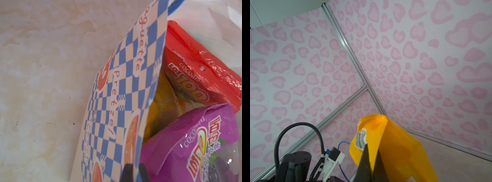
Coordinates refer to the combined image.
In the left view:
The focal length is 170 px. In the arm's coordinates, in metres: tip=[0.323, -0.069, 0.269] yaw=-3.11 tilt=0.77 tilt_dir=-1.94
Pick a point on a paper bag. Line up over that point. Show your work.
Paper bag: at (115, 96)
Spot straight below the gripper: (85, 135)
Offset right in the picture ≈ -0.004 m
Offset up in the picture ≈ 0.043 m
Picture right, in the arm's axes = (cos(yaw), sin(yaw)) = (cos(-3.11), sin(-3.11)) = (-1.000, -0.032)
Picture up, in the arm's axes = (-sin(yaw), cos(yaw)) = (0.032, -1.000)
Move = offset right · picture right + offset up · picture up = -0.004 · (-1.000, -0.032) + 0.043 · (0.032, -1.000) = (0.005, -0.043) m
New position = tip + move = (0.323, -0.069) + (0.005, -0.043) = (0.328, -0.112) m
Length of the move = √(0.005² + (-0.043)²) = 0.043 m
Already lined up (within 0.02 m)? 0.043 ≥ 0.02, so no
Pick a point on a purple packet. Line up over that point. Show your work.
Purple packet: at (198, 156)
Spot straight below the gripper: (85, 135)
Offset right in the picture ≈ 0.070 m
Offset up in the picture ≈ -0.001 m
Picture right, in the arm's axes = (cos(yaw), sin(yaw)) = (cos(-3.11), sin(-3.11)) = (-1.000, -0.032)
Picture up, in the arm's axes = (-sin(yaw), cos(yaw)) = (0.032, -1.000)
Move = offset right · picture right + offset up · picture up = 0.070 · (-1.000, -0.032) + (-0.001) · (0.032, -1.000) = (-0.070, -0.001) m
New position = tip + move = (0.323, -0.069) + (-0.070, -0.001) = (0.253, -0.070) m
Length of the move = √((-0.070)² + (-0.001)²) = 0.070 m
Already lined up (within 0.02 m)? 0.070 ≥ 0.02, so no
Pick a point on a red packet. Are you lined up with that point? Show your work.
Red packet: at (203, 65)
Spot straight below the gripper: (85, 135)
Offset right in the picture ≈ 0.108 m
Offset up in the picture ≈ 0.084 m
Picture right, in the arm's axes = (cos(yaw), sin(yaw)) = (cos(-3.11), sin(-3.11)) = (-1.000, -0.032)
Picture up, in the arm's axes = (-sin(yaw), cos(yaw)) = (0.032, -1.000)
Move = offset right · picture right + offset up · picture up = 0.108 · (-1.000, -0.032) + 0.084 · (0.032, -1.000) = (-0.105, -0.087) m
New position = tip + move = (0.323, -0.069) + (-0.105, -0.087) = (0.218, -0.156) m
Length of the move = √((-0.105)² + (-0.087)²) = 0.136 m
Lined up (within 0.02 m)? 0.136 ≥ 0.02, so no
